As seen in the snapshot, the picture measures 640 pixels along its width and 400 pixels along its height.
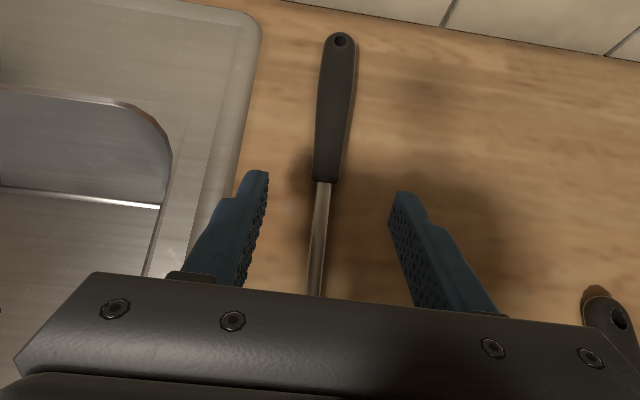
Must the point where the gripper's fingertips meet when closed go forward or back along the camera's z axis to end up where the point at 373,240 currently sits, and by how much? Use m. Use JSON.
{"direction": "forward", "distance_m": 0.040}

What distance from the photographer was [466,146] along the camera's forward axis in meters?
0.23

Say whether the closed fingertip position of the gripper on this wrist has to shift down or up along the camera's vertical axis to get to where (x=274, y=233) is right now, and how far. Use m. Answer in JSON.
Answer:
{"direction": "down", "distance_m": 0.021}

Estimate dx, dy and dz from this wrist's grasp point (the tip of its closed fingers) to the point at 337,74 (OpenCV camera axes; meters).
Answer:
(0.007, -0.086, 0.061)

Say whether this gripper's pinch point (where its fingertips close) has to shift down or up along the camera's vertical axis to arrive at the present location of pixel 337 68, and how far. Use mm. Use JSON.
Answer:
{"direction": "up", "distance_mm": 91}

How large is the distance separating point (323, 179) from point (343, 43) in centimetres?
11.5

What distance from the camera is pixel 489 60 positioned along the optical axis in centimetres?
25.9

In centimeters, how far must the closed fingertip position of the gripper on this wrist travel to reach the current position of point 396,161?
8.2

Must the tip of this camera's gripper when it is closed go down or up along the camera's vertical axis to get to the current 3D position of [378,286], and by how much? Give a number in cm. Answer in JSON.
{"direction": "down", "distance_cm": 5.2}

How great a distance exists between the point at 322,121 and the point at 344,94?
2.6 cm

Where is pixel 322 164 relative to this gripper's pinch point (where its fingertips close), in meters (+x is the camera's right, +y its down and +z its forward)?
(-0.004, -0.021, 0.038)

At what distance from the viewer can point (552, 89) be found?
0.842 ft

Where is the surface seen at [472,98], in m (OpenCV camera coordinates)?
(0.119, -0.079, 0.243)

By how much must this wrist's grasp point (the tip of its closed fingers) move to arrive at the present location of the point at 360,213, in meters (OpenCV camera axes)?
(0.021, 0.009, 0.045)

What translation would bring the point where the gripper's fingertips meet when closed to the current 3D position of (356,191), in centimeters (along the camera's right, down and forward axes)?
(1.9, -0.5, 5.0)

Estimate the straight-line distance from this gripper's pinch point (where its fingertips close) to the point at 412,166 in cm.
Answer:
8.8

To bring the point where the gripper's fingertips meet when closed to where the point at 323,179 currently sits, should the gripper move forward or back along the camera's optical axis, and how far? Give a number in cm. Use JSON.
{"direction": "forward", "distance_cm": 3.6}

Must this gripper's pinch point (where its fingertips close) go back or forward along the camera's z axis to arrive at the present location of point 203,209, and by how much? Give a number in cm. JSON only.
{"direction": "forward", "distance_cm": 3.0}

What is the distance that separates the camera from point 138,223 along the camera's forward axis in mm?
344
